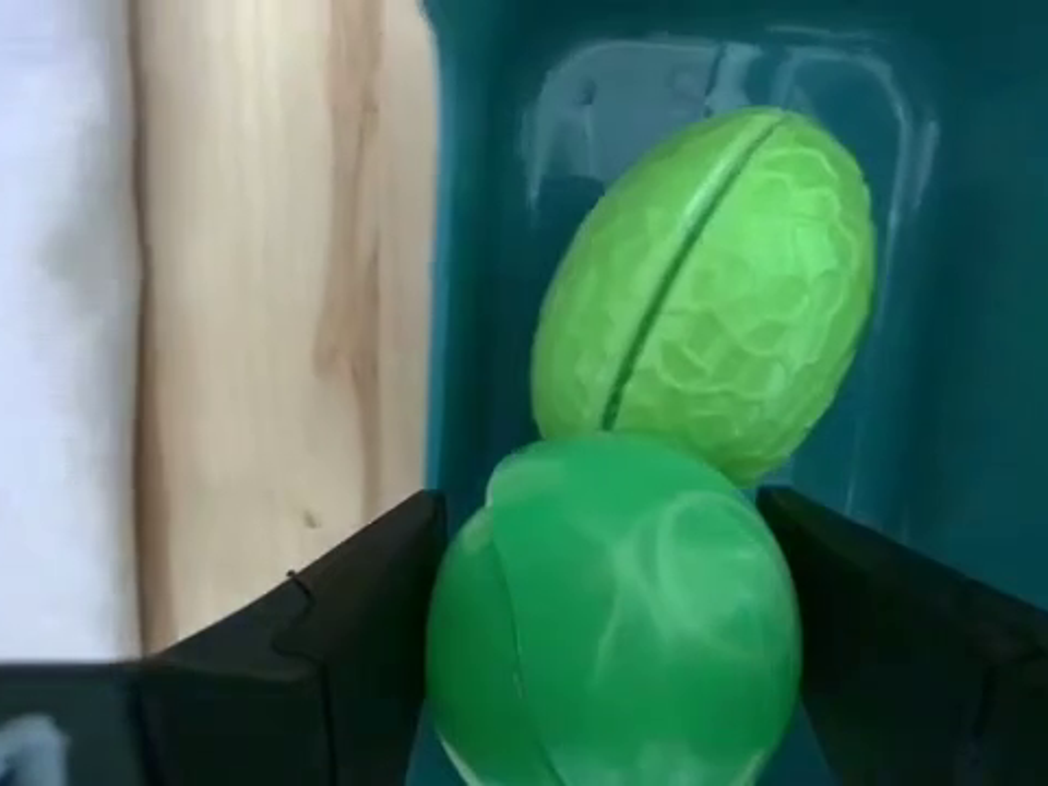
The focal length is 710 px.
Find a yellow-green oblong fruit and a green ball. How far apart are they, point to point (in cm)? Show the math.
Yellow-green oblong fruit: pixel (710, 293), depth ≈ 9.9 cm
Green ball: pixel (612, 625), depth ≈ 7.2 cm
Gap across the image ≈ 4.1 cm
Depth gap = 9.9 − 7.2 = 2.7 cm
Distance = √(gap across the image² + depth gap²) = √(4.1² + 2.7²) = 4.9 cm
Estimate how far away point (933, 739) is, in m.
0.065
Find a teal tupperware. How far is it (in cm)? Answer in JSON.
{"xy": [1025, 112], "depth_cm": 11.3}
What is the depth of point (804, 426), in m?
0.109
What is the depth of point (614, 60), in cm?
13.5
